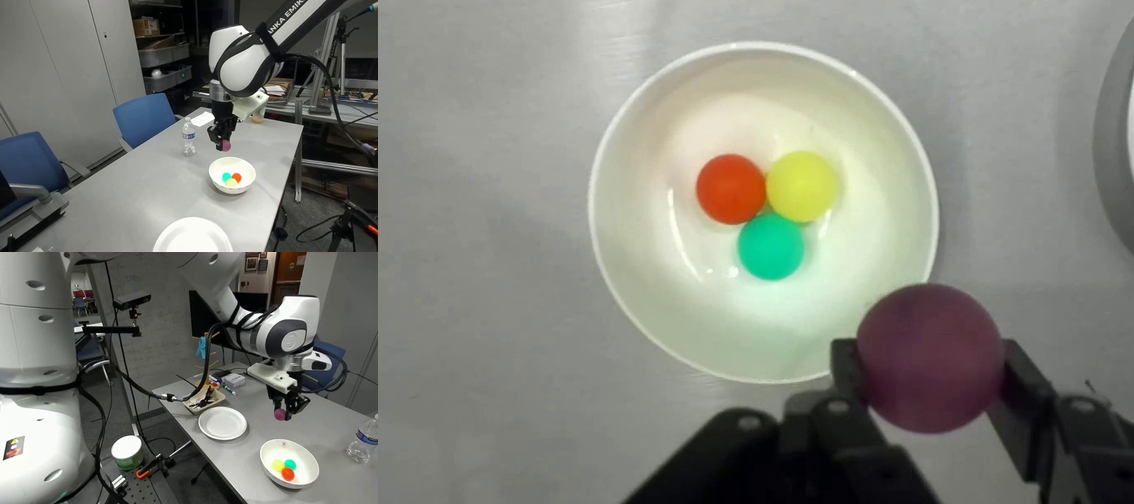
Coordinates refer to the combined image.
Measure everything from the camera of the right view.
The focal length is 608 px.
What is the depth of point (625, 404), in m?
0.44
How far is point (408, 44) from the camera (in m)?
0.35
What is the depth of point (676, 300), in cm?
35.8
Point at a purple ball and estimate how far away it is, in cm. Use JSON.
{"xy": [929, 358], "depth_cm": 15.4}
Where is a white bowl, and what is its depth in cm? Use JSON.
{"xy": [872, 223], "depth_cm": 35.7}
